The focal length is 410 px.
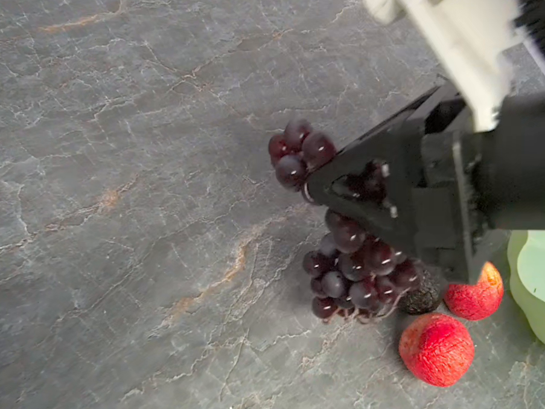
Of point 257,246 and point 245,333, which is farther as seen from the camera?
point 257,246

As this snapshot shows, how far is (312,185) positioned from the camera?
25.6 centimetres

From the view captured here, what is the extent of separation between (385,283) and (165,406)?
0.170 metres

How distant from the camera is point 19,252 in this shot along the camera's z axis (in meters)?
0.291

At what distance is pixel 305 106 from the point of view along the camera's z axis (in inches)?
17.71

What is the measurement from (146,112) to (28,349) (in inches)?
8.17

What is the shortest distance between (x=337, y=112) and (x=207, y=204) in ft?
0.631

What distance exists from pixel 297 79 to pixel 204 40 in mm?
105

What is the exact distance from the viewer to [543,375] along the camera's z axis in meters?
0.395

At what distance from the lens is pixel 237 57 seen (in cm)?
44.9

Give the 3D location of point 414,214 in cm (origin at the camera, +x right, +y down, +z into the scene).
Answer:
(6.4, 0.5, 18.2)

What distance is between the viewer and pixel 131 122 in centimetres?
36.9

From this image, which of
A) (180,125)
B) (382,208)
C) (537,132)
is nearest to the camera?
(537,132)

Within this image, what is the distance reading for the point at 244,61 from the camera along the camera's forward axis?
1.473 feet

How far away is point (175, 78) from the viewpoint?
40.7 centimetres

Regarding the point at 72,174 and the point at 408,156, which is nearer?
the point at 408,156

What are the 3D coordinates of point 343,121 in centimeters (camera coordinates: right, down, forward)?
(7.9, -8.4, 46.0)

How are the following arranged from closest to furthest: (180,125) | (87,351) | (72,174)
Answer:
(87,351)
(72,174)
(180,125)

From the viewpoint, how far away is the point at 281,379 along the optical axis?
309 mm

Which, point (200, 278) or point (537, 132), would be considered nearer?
point (537, 132)

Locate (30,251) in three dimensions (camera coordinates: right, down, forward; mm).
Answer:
(-173, 32, 293)

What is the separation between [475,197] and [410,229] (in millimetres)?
32

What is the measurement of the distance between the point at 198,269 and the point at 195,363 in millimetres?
69
